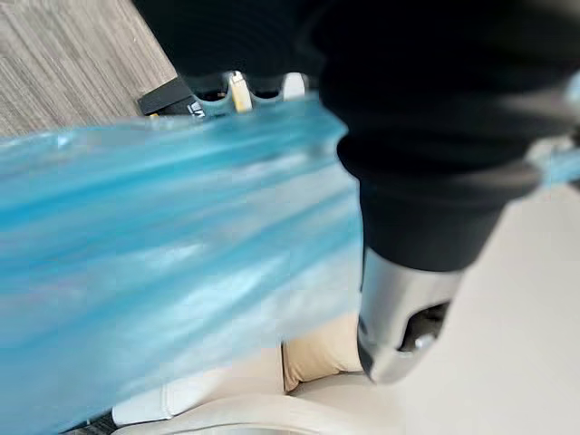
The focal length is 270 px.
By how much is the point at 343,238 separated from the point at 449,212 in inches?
2.84

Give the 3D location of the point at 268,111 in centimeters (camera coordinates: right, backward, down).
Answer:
(-1.4, -12.4, -5.1)

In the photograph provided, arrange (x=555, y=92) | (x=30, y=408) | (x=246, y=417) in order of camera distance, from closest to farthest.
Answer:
(x=555, y=92) → (x=30, y=408) → (x=246, y=417)

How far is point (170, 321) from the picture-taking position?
0.10 m

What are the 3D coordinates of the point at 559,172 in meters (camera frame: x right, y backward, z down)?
(0.135, -0.143, -0.027)

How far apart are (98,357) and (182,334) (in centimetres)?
2.8

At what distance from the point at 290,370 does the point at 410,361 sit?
885 millimetres

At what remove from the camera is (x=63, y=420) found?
9.6 cm

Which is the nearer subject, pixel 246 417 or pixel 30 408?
pixel 30 408

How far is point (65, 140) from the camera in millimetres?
133

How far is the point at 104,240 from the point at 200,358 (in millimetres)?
60

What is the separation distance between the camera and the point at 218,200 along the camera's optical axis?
10.6 cm

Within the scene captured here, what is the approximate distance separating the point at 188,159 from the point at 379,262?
77 millimetres

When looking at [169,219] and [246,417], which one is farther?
[246,417]

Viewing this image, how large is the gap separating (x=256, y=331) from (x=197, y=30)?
111 millimetres

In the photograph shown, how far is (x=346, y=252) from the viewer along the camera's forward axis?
12.7 cm

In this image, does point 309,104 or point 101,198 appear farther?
point 309,104

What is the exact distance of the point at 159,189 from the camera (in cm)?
9.8

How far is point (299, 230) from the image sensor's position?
4.65 inches

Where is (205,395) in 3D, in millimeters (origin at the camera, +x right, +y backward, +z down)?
(-186, -537, 334)

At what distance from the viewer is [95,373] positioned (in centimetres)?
9.8

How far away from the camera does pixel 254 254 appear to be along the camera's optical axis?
11.4cm

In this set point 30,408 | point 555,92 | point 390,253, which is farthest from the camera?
point 30,408
